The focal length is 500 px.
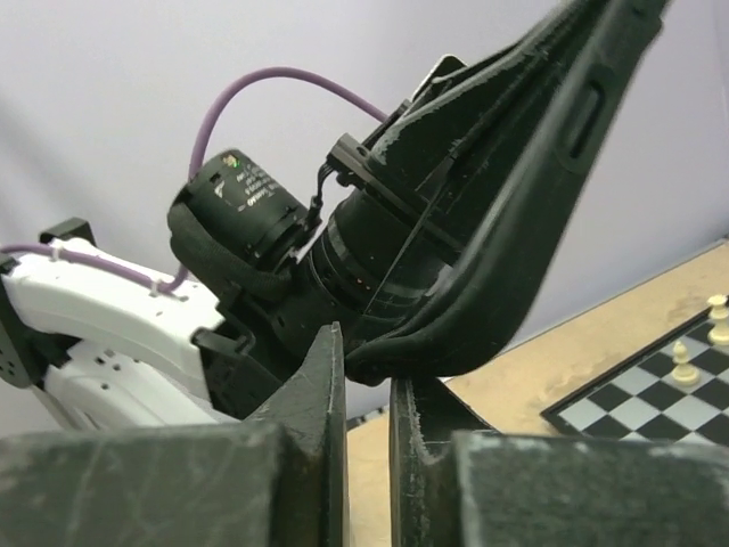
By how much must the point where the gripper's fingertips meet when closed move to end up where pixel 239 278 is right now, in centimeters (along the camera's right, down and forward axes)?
(-6.6, -2.5, 10.9)

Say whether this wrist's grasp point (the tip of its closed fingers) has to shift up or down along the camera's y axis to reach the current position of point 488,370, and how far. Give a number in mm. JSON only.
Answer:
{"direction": "down", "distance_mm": 109}

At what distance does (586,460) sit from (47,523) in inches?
1.36

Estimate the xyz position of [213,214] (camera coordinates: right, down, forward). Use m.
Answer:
(-0.076, -0.030, 0.252)

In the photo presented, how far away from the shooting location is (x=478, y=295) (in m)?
0.084

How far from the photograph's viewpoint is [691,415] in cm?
46.2

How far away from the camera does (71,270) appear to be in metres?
0.360

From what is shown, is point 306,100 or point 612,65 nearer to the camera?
point 612,65

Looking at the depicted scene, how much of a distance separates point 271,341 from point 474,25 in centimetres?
53.6

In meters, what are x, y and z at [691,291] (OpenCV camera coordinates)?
(0.443, 0.024, 0.653)

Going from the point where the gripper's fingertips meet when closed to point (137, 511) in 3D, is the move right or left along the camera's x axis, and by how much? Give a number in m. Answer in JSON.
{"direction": "left", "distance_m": 0.016}

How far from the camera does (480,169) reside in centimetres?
16.2

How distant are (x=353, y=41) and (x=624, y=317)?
510 millimetres

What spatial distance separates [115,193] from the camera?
0.645 m

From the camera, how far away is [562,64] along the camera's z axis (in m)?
0.138

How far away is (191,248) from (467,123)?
0.165 meters

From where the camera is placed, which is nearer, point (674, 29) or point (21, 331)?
point (21, 331)

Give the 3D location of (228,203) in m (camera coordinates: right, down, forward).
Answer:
(-0.069, -0.035, 0.252)

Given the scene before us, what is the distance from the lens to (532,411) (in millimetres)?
584

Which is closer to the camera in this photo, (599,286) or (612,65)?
(612,65)

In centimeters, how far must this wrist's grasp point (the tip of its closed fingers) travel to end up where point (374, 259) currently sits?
7.4

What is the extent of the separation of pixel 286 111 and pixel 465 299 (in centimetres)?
58.2

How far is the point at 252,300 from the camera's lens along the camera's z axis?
0.267 m

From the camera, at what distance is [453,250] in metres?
0.180

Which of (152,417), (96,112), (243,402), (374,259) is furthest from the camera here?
(96,112)

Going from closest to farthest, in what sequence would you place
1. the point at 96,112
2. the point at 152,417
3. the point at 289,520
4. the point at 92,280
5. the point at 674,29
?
the point at 289,520
the point at 92,280
the point at 152,417
the point at 96,112
the point at 674,29

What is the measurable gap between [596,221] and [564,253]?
6.7 centimetres
